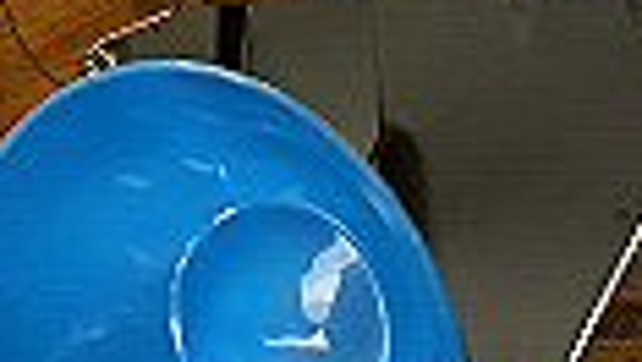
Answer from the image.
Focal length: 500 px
Let me know the depth of the spot at pixel 485,161. Give it in centimetres. Approximately 39.9 centimeters
For the log: distance between the spot at pixel 392,249 and the bright blue bowl at 194,276? Give it in centimetres. Approximately 9.4 centimeters
Depth to the spot at pixel 364,315, please. Give it in centimetres. Approximately 16.9 centimeters
distance camera the bright blue bowl at 194,276
Give it in centimetres. Approximately 19.6 centimeters
Please report the distance between the lens and the spot at pixel 392,249. Give it in centimetres. Approximately 13.4 centimeters
How far does the camera sit from the spot at pixel 178,260? Give it in centimetres. Approximately 20.1 centimeters
